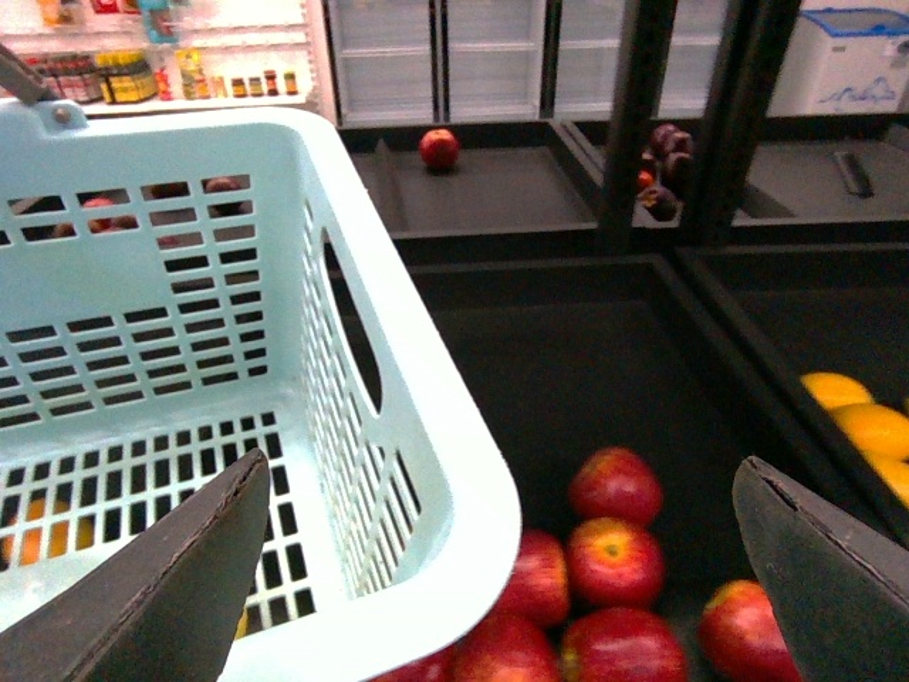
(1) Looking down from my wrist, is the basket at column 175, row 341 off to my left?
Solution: yes
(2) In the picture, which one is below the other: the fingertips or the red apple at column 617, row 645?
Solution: the red apple at column 617, row 645
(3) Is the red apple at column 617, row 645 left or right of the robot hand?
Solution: right
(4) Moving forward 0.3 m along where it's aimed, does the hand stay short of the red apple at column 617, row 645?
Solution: no
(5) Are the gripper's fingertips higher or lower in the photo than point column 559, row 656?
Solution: higher
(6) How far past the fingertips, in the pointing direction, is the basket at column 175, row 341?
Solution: 8.8 in
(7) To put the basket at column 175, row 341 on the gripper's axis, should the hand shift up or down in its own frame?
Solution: down
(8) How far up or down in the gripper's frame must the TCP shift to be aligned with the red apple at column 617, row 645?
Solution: down by 11.2 in
